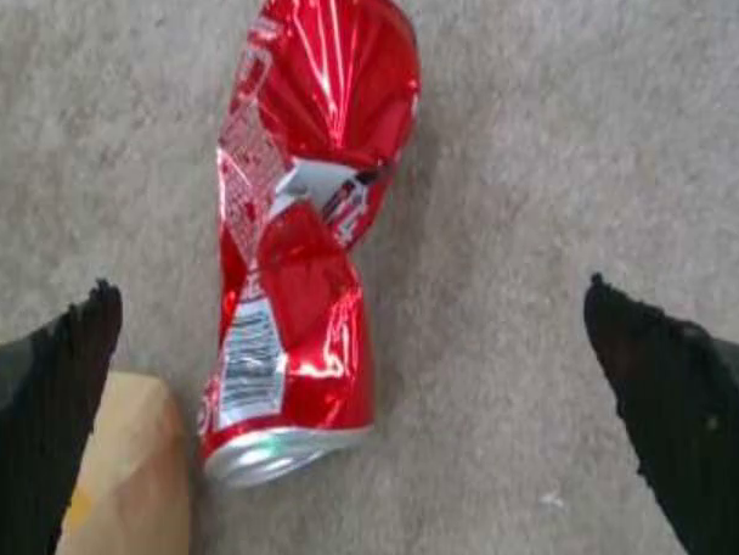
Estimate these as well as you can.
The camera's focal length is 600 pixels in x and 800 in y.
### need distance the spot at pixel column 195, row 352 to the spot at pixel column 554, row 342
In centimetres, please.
13.3cm.

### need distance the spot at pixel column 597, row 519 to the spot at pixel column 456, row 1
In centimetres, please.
14.6cm.

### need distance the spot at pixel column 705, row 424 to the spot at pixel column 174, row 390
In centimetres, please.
18.7cm.

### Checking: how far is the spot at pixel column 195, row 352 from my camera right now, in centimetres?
23.1cm.

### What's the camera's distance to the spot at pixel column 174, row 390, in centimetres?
23.1cm.

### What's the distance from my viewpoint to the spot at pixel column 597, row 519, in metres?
0.188m.

